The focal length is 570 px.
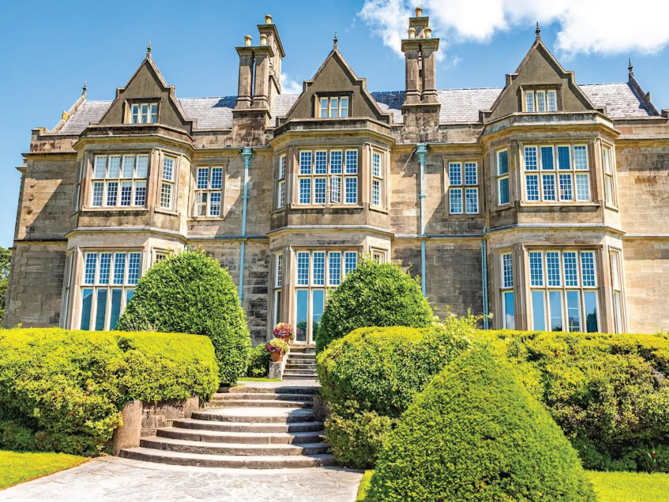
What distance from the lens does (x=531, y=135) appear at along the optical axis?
20.5 meters

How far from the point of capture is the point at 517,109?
21664mm

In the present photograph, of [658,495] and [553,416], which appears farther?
[553,416]

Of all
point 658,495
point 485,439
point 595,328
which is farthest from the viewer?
point 595,328

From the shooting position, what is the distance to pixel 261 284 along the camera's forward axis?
71.3ft

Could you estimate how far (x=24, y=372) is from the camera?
10.6 m

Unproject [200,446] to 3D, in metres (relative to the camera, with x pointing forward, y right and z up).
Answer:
(10.40, -2.49, -3.61)

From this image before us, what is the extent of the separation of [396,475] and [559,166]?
1782 centimetres

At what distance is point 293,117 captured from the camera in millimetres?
22448

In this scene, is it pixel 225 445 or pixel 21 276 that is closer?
pixel 225 445

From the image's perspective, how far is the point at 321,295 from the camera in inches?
811

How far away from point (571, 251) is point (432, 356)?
12013mm

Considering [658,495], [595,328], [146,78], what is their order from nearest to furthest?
[658,495] < [595,328] < [146,78]

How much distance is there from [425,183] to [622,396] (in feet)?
44.2

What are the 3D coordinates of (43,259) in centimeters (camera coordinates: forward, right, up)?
(2289, -1192, -36)

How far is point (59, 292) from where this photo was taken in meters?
22.6

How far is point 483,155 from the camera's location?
22.1 meters

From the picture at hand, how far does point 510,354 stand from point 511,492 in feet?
20.2

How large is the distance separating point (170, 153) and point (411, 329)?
1457 cm

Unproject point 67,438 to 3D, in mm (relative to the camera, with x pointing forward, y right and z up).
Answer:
(10509, -5014, -3524)

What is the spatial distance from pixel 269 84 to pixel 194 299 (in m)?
13.6

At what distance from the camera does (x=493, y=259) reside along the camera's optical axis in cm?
2040

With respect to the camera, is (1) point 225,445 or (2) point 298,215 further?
(2) point 298,215
